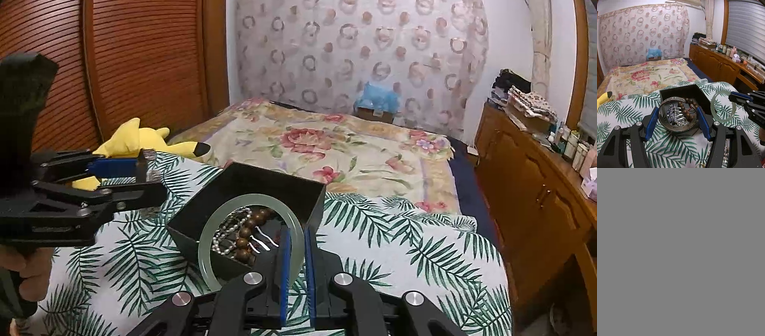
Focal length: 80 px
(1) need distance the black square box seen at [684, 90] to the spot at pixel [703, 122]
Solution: 0.18 m
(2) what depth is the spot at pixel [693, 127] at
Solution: 0.19 m
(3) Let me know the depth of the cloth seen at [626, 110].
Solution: 0.22 m
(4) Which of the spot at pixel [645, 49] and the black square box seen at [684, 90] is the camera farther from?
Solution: The spot at pixel [645, 49]
